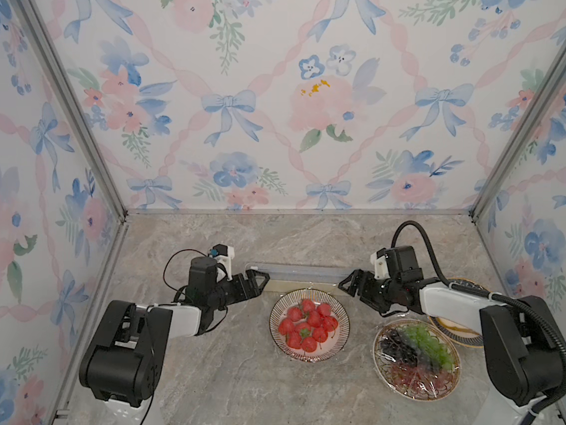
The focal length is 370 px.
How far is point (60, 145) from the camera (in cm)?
93.6
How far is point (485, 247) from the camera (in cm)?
120.5
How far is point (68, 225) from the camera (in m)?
0.978
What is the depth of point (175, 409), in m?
0.842
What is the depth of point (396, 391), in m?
0.836
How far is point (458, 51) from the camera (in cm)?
87.9
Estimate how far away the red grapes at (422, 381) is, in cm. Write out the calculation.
Actual span: about 15.3 cm
Edge pixels: (389, 377), (456, 385)
Span in pixels = sqrt((456 - 389)^2 + (385 - 377)^2) = 67 px
Distance from the camera = focal length * actual span / span in pixels = 370 * 15.3 / 67 = 84.5 cm
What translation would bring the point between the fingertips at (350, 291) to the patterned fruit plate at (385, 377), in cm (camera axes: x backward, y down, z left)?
12.6, 18.5, -5.7
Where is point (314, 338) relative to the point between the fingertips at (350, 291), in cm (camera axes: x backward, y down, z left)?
6.9, 10.9, 10.2
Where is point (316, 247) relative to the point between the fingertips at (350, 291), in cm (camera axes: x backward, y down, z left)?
-16.0, -11.8, 7.3
